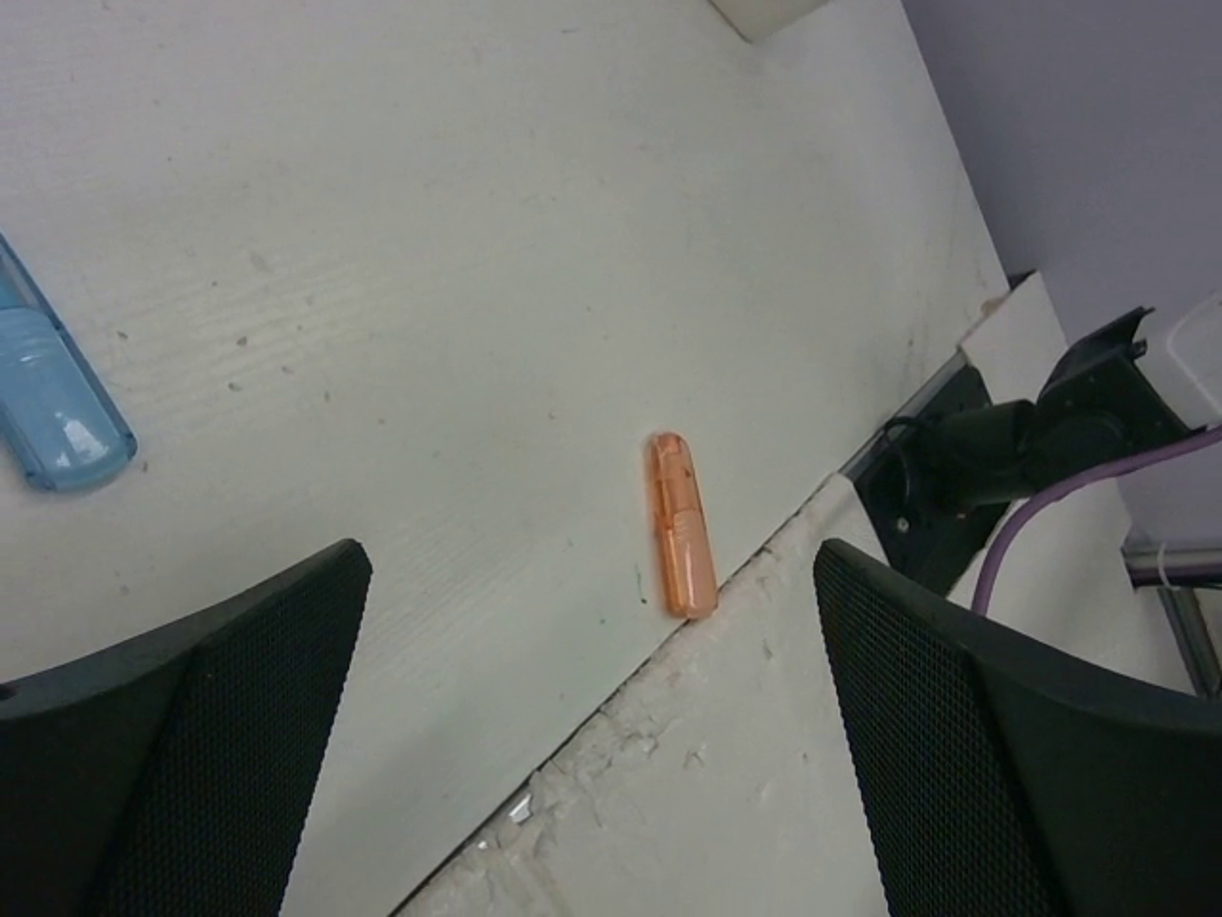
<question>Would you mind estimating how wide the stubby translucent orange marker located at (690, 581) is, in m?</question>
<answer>0.023 m</answer>
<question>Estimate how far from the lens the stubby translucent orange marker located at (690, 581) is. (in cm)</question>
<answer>33.6 cm</answer>
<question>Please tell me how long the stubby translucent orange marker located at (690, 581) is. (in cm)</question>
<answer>8.5 cm</answer>
